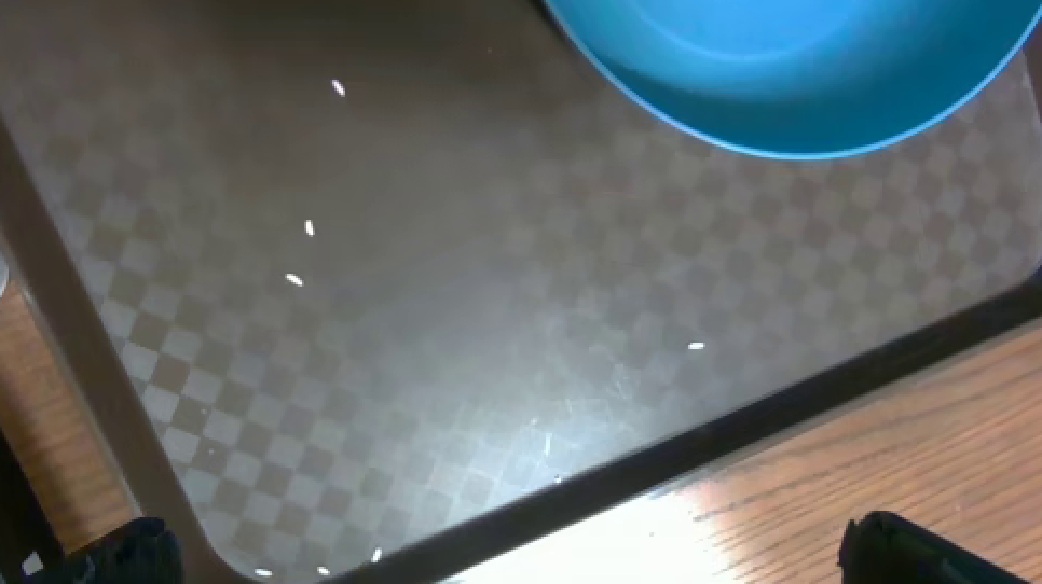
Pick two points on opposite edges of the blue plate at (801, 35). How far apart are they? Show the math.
Physical size ~ 15.5 cm
Edge pixels: (572, 37), (1023, 37)
Size in pixels = 1023 - 572 = 451 px
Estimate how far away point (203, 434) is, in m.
0.267
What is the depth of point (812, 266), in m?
0.289
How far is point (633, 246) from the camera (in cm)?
27.9
